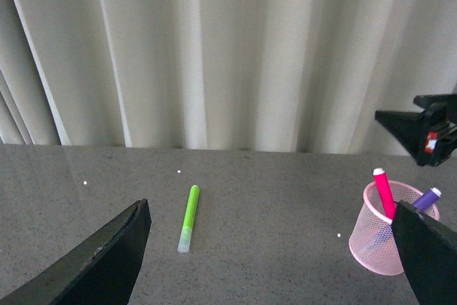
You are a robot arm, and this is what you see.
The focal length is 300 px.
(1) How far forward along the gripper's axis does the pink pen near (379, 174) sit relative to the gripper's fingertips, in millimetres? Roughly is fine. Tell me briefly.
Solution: 202 mm along the approach axis.
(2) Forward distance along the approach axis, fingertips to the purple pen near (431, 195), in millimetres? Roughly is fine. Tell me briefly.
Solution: Something like 190 mm.
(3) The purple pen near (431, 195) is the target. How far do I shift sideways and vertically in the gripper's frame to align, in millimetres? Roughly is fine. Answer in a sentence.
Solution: You'd move 209 mm right and 147 mm down.
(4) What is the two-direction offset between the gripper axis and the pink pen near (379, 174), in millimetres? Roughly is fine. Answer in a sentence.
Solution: You'd move 149 mm right and 125 mm down.
